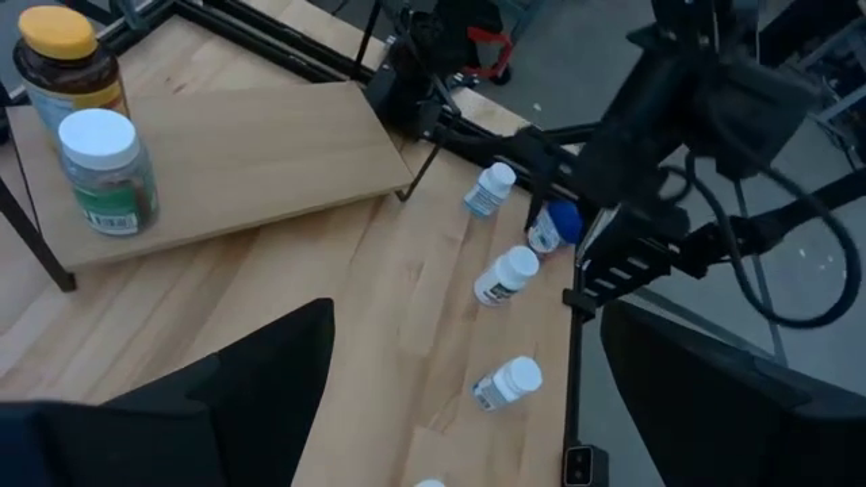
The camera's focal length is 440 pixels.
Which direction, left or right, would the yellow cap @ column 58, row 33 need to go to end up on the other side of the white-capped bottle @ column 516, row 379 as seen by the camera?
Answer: Right.
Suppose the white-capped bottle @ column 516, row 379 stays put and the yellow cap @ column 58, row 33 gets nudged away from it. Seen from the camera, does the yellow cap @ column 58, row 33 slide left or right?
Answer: Left.
